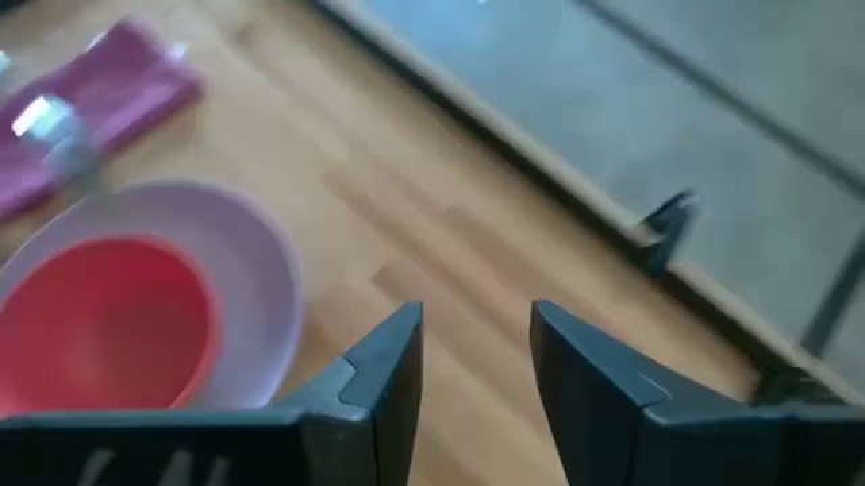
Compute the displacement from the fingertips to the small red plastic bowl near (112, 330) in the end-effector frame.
Left by 28.6 cm, down by 14.1 cm, forward by 22.0 cm
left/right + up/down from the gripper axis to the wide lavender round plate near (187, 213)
Left by 24.9 cm, down by 6.3 cm
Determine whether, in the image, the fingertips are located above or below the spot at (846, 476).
Above
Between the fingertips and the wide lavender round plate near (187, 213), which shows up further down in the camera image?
The fingertips
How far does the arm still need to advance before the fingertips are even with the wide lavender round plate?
29.7 cm
